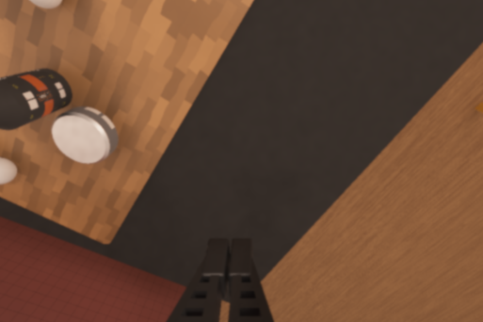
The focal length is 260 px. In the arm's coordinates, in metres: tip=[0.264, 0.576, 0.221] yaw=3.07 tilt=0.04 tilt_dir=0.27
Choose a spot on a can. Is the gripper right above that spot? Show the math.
Can: at (85, 135)
Going straight down, the gripper lands at: (256, 81)
Gap right in the image ≈ -0.251 m
Gap up in the image ≈ -0.070 m
Image right, in the arm's axes = (cos(yaw), sin(yaw)) = (cos(3.07), sin(3.07)) = (-0.997, 0.072)
Image up, in the arm's axes = (-sin(yaw), cos(yaw)) = (-0.072, -0.997)
Move = gap right × image right + gap up × image up = -0.251 × (-0.997, 0.072) + (-0.070) × (-0.072, -0.997) = (0.255, 0.052) m
New position = tip + move = (0.264, 0.576) + (0.255, 0.052) = (0.519, 0.628) m
Distance to move = √(0.255² + 0.052²) = 0.260 m
Lined up (within 0.02 m)? 0.260 ≥ 0.02, so no
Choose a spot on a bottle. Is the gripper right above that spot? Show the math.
Bottle: at (27, 97)
Going straight down, the gripper lands at: (256, 81)
Gap right in the image ≈ -0.274 m
Gap up in the image ≈ -0.004 m
Image right, in the arm's axes = (cos(yaw), sin(yaw)) = (cos(3.07), sin(3.07)) = (-0.997, 0.072)
Image up, in the arm's axes = (-sin(yaw), cos(yaw)) = (-0.072, -0.997)
Move = gap right × image right + gap up × image up = -0.274 × (-0.997, 0.072) + (-0.004) × (-0.072, -0.997) = (0.273, -0.016) m
New position = tip + move = (0.264, 0.576) + (0.273, -0.016) = (0.537, 0.560) m
Distance to move = √(0.273² + (-0.016)²) = 0.273 m
Lined up (within 0.02 m)? 0.273 ≥ 0.02, so no
